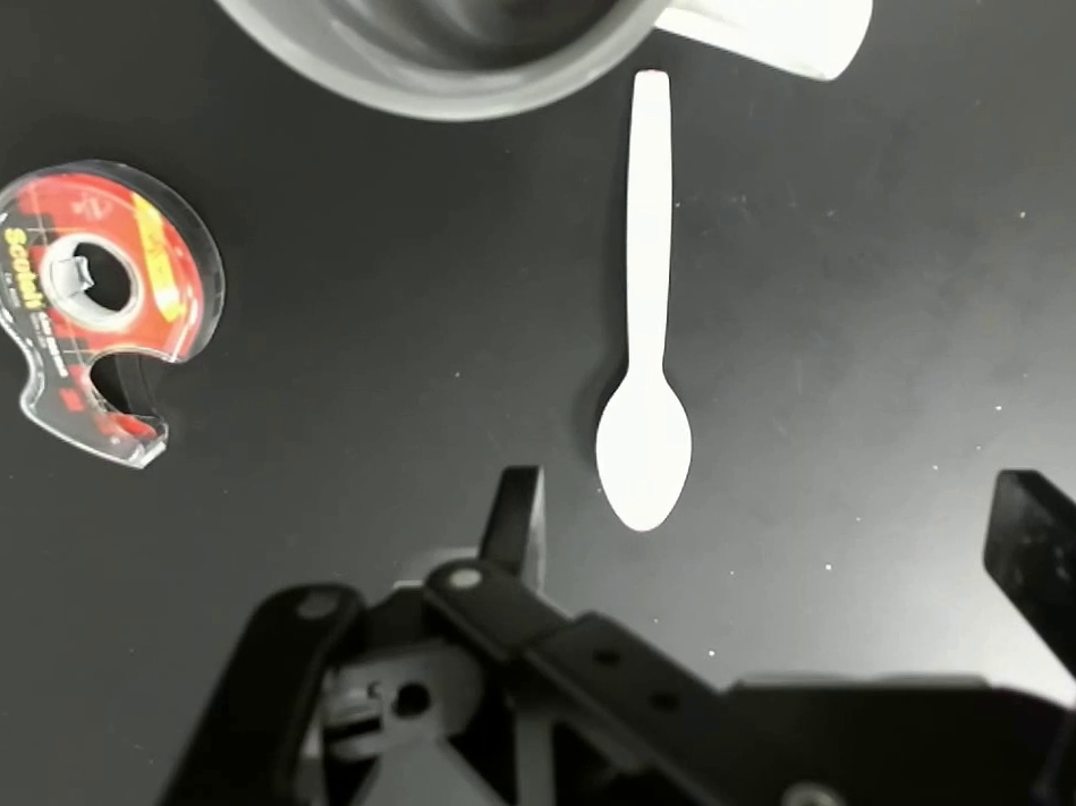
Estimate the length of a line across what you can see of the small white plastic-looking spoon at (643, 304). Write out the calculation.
Real size ~ 15.1 cm
Edge pixels: (643, 71), (643, 531)
Size in pixels = 531 - 71 = 460 px
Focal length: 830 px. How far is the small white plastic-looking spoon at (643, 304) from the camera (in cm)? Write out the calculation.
Distance = focal length * real size / size in pixels = 830 * 15.1 / 460 = 27.2 cm
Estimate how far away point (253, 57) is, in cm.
24.1
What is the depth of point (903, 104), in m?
0.249
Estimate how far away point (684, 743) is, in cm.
7.8
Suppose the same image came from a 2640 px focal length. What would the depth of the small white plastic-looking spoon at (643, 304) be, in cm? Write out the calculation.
Distance = focal length * real size / size in pixels = 2640 * 15.1 / 460 = 86.7 cm
